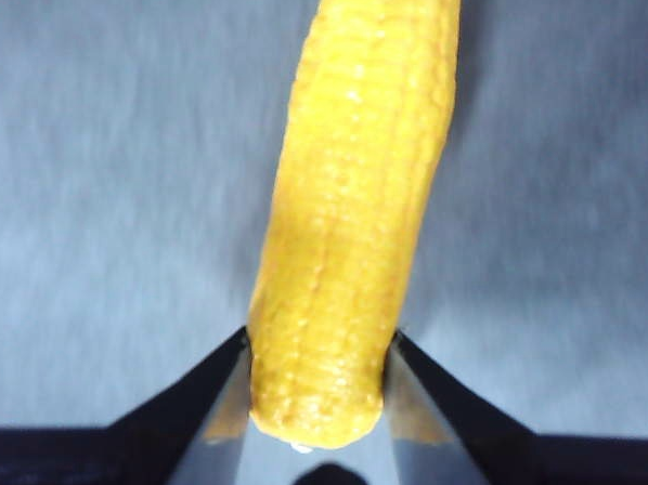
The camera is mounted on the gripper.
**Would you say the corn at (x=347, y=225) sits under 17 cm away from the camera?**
yes

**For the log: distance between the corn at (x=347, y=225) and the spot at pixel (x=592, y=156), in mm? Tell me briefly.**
Between the corn at (x=347, y=225) and the spot at pixel (x=592, y=156), the distance is 80 mm.

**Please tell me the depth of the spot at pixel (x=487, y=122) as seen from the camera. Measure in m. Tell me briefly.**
From the viewpoint of this photo, the spot at pixel (x=487, y=122) is 0.141 m away.

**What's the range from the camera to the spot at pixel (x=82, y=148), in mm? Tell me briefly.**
The spot at pixel (x=82, y=148) lies at roughly 152 mm from the camera.

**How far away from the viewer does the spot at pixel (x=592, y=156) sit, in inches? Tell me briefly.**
Seen from the camera, the spot at pixel (x=592, y=156) lies at a depth of 5.6 in.

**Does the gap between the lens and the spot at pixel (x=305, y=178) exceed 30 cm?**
no

